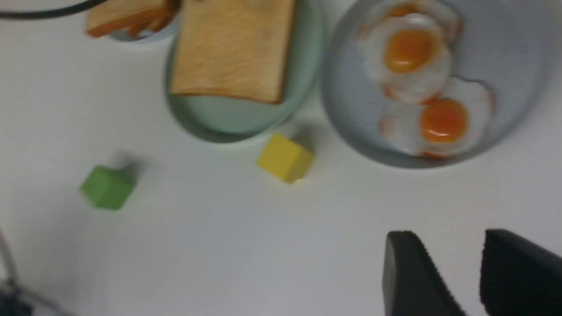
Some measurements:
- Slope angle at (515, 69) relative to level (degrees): 2
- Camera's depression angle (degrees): 63
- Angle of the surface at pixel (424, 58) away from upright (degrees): 75
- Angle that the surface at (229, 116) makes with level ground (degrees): 1
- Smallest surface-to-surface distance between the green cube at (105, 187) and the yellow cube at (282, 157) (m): 0.170
